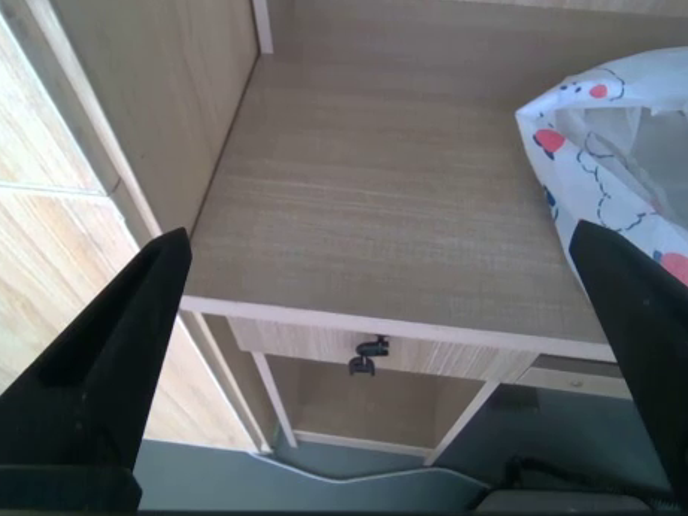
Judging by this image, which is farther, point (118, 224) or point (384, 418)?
point (384, 418)

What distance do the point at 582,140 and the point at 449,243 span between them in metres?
0.173

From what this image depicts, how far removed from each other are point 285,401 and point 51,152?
1.927ft

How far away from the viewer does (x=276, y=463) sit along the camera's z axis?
3.268 ft

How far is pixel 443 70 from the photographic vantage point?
567mm

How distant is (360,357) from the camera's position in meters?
0.450

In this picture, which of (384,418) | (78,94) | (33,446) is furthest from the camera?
(384,418)

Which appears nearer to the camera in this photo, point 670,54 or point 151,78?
point 151,78

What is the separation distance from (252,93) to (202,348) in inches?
11.13

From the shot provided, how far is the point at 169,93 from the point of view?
1.169 ft

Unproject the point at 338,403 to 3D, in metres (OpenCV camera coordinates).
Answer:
(-0.012, 0.283, 0.936)

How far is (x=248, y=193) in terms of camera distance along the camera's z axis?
1.492 ft

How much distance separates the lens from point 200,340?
0.503 metres

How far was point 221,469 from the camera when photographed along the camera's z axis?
98.6 centimetres

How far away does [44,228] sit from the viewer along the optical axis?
340mm

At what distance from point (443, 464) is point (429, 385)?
7.62 inches

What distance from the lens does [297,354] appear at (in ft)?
1.685

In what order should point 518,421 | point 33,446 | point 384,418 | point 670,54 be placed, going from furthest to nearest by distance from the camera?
point 518,421 > point 384,418 > point 670,54 > point 33,446

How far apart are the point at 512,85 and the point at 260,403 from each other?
594mm

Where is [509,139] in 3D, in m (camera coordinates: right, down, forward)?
(0.170, -0.122, 0.507)

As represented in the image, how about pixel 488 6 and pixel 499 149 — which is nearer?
pixel 499 149

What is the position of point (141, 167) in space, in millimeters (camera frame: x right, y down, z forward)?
(-137, -60, 324)

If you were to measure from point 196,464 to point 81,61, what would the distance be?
3.047 ft
